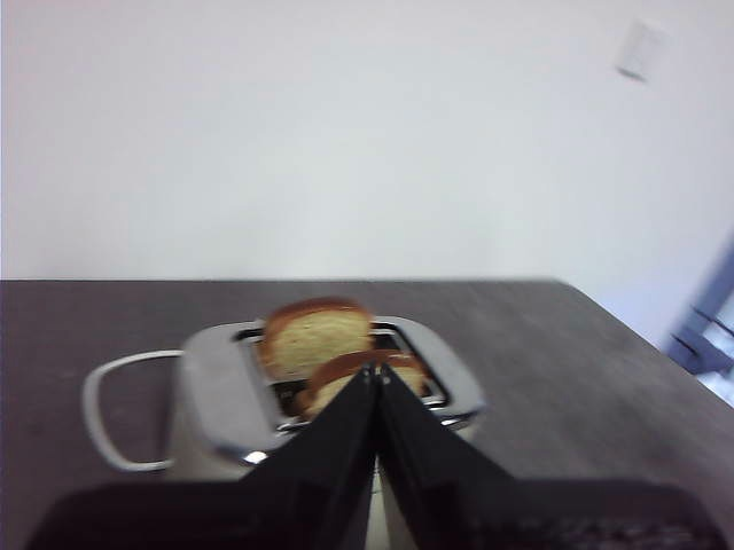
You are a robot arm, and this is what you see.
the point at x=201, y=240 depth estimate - 80.3 centimetres
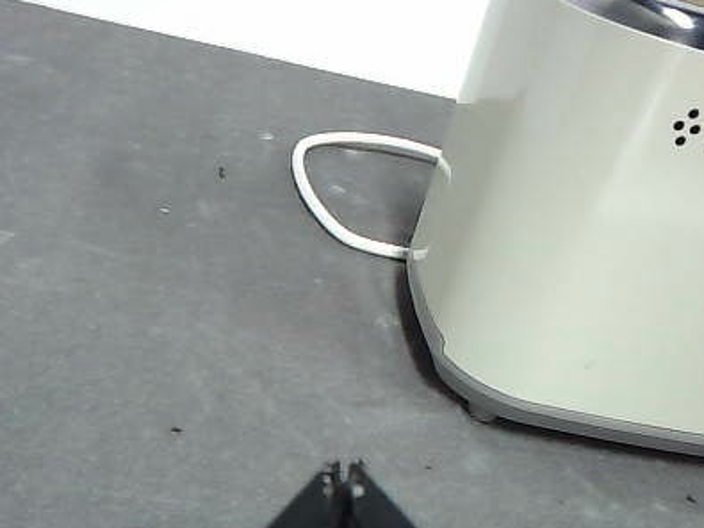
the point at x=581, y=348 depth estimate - 32.5 centimetres
